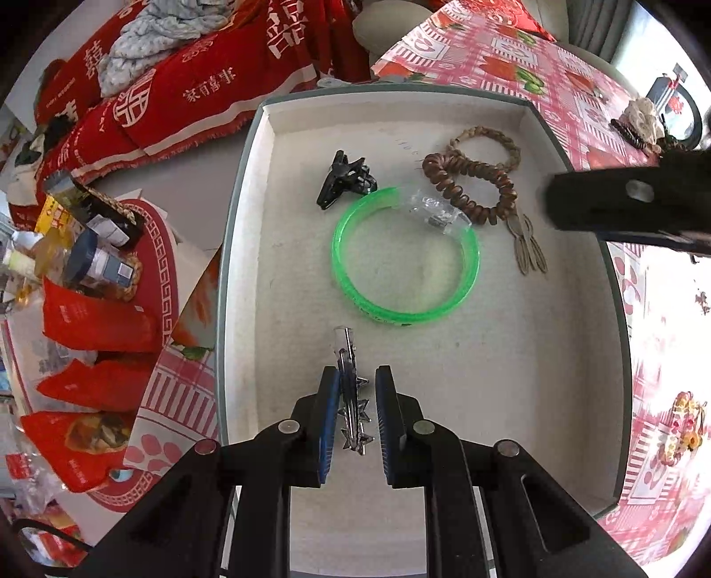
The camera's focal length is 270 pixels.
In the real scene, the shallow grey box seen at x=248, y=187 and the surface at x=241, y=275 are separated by 5.5cm, point to point.
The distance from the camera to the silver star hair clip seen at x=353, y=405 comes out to 12.5cm.
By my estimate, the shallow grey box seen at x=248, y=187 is 14.2cm from the camera.
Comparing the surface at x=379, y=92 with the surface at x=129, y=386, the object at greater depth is the surface at x=129, y=386.
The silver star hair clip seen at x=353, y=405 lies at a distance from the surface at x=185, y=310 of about 10.6cm.
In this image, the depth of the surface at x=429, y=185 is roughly 15.6cm.
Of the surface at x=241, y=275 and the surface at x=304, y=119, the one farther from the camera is the surface at x=304, y=119.
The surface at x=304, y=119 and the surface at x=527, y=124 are 17.5cm apart.
